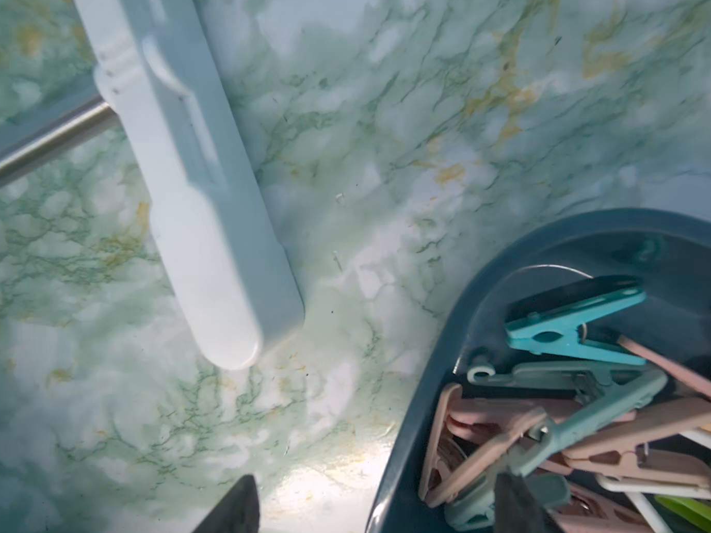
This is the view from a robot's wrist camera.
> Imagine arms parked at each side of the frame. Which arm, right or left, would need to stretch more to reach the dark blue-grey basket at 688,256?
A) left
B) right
A
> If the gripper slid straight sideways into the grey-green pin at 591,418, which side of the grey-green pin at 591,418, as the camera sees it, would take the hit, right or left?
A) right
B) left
B
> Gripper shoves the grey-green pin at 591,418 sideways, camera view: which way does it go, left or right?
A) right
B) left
A
